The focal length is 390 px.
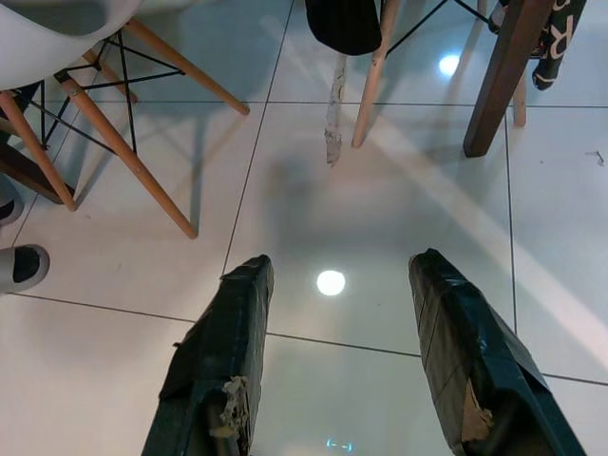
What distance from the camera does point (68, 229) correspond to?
2.927 ft

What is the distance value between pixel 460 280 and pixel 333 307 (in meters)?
0.650

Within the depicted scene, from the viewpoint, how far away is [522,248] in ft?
2.302

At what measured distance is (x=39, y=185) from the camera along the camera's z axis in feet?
2.769

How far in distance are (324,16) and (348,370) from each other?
1.894 ft

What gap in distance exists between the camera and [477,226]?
731 mm

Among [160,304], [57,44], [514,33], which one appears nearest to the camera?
[57,44]

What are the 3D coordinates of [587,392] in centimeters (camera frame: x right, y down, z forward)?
(43.6, 26.2, 59.5)

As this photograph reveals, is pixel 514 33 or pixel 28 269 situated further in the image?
pixel 28 269

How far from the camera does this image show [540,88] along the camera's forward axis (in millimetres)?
618

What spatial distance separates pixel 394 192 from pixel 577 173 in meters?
0.342

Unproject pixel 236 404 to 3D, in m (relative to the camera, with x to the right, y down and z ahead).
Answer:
(-0.011, 0.030, 0.063)

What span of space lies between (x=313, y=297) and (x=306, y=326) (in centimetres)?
5.5

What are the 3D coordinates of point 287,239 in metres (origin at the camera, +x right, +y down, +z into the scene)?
(-0.036, 0.034, 0.794)

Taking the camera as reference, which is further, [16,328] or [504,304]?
[16,328]

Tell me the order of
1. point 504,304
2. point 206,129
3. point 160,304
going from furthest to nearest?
1. point 206,129
2. point 160,304
3. point 504,304

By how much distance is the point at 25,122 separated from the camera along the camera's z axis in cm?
70.6

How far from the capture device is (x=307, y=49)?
98.3cm

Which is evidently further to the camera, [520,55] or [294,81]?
[294,81]

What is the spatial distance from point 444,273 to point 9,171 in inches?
37.78

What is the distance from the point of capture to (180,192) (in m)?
0.876

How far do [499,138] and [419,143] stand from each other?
0.523ft

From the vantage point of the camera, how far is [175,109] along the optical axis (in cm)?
97.8
